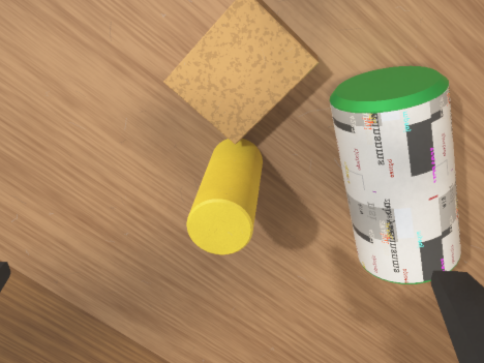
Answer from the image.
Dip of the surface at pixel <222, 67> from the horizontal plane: 0 degrees
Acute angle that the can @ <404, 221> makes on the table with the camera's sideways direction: 75 degrees
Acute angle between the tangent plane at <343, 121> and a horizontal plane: 58 degrees
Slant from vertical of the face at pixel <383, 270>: 52 degrees
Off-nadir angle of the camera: 29 degrees
